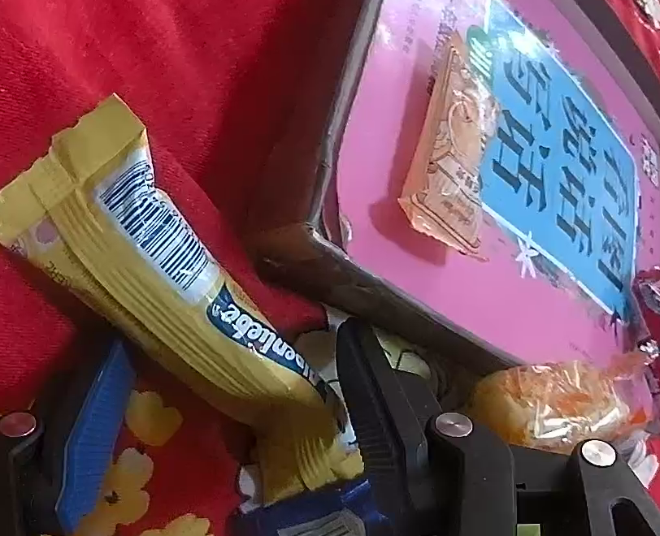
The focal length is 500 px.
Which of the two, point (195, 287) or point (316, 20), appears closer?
point (195, 287)

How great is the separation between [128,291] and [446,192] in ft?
0.32

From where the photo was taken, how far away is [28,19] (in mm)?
85

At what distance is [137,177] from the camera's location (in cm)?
8.9

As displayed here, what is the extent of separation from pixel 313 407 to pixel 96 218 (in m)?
0.06

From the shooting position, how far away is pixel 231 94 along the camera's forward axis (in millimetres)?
132

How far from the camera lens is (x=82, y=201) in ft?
0.29

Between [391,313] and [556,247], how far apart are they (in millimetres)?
124

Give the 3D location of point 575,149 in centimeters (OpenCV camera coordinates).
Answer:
(13.2, -5.7, 23.8)

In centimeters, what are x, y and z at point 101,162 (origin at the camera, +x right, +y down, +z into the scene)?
(-4.4, -2.0, 8.8)

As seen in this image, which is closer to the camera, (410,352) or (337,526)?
(337,526)

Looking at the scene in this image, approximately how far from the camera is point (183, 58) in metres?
0.12

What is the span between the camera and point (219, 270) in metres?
0.10

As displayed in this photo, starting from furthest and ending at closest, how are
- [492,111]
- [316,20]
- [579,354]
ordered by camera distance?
[579,354] → [492,111] → [316,20]

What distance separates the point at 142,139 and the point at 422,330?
0.09 meters

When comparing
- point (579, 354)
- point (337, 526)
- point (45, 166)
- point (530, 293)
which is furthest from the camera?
point (579, 354)

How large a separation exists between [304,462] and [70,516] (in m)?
0.07

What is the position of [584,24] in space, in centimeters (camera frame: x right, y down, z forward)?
(16.7, -14.2, 26.0)

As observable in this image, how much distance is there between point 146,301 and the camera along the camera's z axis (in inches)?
3.62

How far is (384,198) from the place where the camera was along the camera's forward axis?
0.510 ft

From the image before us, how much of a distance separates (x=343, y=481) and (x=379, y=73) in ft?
0.42

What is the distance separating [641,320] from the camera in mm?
255

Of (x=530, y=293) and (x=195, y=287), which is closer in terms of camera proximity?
(x=195, y=287)
